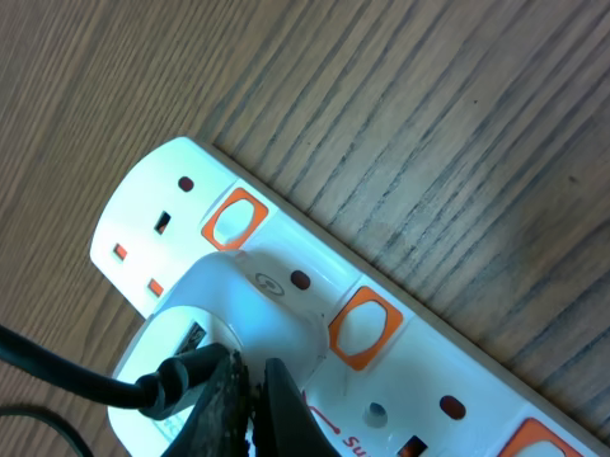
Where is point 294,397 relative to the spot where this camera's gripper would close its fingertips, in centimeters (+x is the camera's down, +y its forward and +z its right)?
(-0.5, -2.3, 0.8)

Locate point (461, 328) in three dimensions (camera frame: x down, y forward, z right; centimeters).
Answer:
(3.2, 13.8, 5.0)

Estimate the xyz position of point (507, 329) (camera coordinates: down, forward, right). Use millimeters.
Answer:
(31, 133, 62)

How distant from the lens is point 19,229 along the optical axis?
0.212m

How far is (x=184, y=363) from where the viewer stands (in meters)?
0.089

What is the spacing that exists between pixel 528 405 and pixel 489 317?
2.7 cm

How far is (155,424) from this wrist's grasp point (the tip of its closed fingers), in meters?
0.042

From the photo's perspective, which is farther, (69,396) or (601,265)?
(69,396)

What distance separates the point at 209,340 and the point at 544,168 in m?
0.109

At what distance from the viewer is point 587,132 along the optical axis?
0.413 feet

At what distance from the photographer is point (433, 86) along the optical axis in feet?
0.458

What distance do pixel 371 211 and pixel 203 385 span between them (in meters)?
0.083

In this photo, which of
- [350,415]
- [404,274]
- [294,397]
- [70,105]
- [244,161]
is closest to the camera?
[294,397]

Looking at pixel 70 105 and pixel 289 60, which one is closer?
pixel 289 60

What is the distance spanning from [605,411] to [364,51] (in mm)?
133

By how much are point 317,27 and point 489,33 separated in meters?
0.058

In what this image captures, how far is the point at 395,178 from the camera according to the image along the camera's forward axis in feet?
0.472

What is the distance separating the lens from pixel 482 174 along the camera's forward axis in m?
0.135

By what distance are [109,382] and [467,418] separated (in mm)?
93

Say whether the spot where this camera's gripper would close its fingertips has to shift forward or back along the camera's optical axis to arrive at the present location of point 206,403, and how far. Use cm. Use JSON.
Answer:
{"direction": "back", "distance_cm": 2.6}

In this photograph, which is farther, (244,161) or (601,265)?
(244,161)

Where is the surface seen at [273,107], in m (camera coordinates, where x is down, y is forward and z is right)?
(-0.047, 0.159, -0.012)

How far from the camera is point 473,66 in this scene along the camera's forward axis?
0.136 m

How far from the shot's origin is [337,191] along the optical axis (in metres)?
0.151

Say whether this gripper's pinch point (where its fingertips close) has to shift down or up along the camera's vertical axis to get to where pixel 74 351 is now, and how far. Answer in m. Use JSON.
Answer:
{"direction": "down", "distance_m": 0.028}

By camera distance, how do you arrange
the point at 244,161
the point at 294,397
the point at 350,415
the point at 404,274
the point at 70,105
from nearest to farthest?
the point at 294,397
the point at 350,415
the point at 404,274
the point at 244,161
the point at 70,105

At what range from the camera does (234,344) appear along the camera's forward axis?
0.331ft
